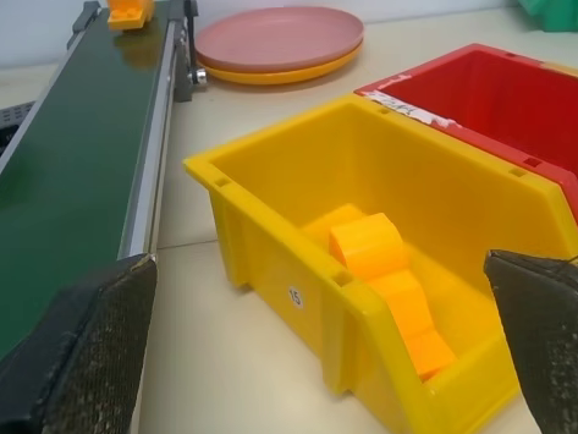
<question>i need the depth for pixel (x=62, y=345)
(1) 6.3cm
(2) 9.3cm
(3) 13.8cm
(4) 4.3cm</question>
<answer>(1)</answer>
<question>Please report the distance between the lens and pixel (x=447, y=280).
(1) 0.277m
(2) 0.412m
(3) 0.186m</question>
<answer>(1)</answer>
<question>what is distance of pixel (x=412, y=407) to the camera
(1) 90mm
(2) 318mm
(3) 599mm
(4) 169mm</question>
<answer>(4)</answer>
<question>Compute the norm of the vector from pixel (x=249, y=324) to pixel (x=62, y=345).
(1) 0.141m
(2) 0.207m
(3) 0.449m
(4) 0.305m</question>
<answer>(2)</answer>
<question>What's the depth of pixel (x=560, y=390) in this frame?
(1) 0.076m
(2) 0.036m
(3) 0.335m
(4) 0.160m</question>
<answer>(1)</answer>
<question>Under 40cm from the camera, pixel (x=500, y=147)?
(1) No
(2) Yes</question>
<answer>(2)</answer>
